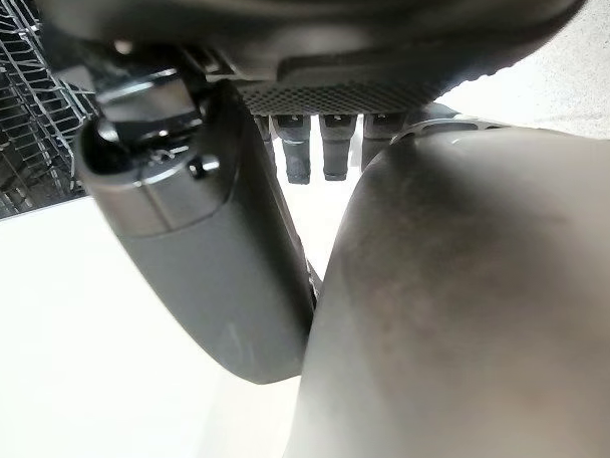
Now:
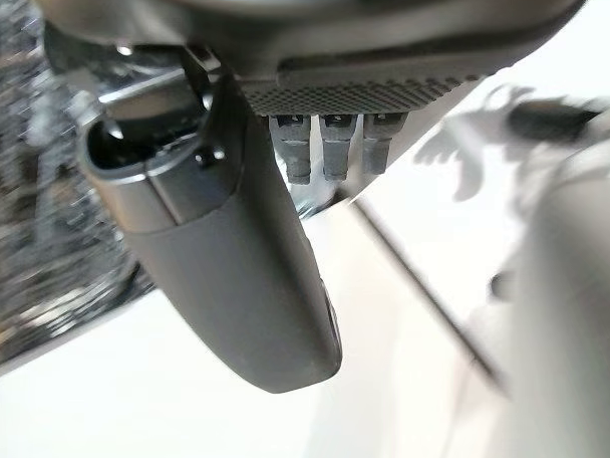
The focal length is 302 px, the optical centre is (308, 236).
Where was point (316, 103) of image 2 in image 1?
on the gripper
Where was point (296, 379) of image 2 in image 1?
on the gripper
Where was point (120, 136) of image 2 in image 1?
on the gripper
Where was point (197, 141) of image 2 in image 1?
on the gripper
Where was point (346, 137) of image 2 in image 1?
on the gripper
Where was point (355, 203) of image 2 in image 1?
hidden
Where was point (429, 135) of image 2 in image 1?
hidden
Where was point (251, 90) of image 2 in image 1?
on the gripper
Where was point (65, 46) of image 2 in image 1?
on the gripper
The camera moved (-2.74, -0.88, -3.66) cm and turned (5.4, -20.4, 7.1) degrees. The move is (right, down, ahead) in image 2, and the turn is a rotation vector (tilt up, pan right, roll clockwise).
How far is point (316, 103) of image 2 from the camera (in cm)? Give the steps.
Same point in image 1: it moves with the camera, so can't triangulate
Estimated depth ≈ 7.7 cm
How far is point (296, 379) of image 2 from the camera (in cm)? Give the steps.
Same point in image 1: it moves with the camera, so can't triangulate
Estimated depth ≈ 8.4 cm
